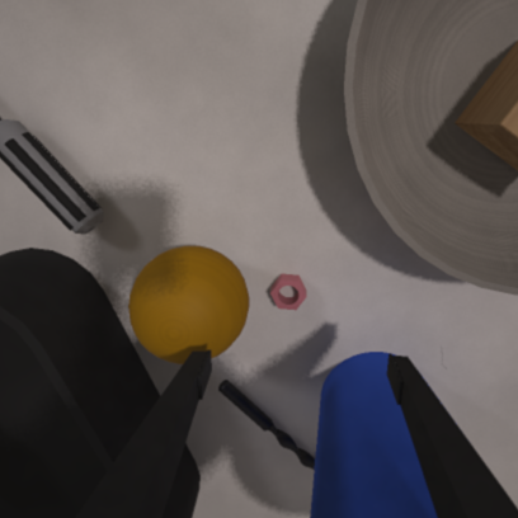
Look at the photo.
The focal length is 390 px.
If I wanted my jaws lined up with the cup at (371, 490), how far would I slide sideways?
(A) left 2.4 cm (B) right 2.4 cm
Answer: (B) right 2.4 cm
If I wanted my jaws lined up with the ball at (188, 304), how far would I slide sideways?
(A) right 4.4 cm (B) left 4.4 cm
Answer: (B) left 4.4 cm
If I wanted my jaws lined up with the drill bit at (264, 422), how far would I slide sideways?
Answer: left 1.9 cm
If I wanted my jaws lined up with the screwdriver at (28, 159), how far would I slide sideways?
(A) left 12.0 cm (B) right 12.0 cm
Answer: (A) left 12.0 cm
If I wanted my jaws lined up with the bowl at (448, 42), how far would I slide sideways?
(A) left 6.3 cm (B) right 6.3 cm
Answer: (B) right 6.3 cm
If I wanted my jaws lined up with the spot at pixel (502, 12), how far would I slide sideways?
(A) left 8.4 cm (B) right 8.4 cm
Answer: (B) right 8.4 cm
